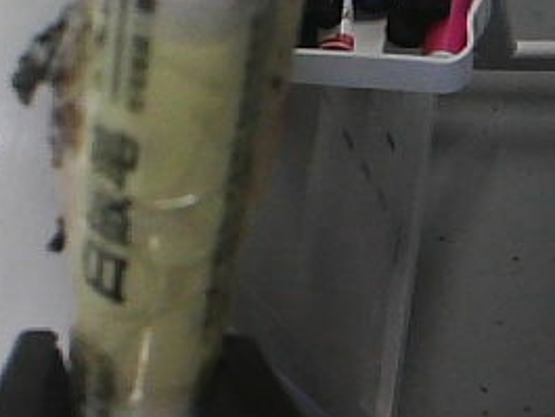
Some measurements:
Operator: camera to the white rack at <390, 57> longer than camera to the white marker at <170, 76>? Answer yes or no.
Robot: Yes
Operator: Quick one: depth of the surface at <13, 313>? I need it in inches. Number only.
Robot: 8
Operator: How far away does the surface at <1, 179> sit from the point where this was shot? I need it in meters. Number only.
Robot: 0.22
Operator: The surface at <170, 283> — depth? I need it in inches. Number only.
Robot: 3
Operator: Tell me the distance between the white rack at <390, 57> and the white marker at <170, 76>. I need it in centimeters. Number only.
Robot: 34
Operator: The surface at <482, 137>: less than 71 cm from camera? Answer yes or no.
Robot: No
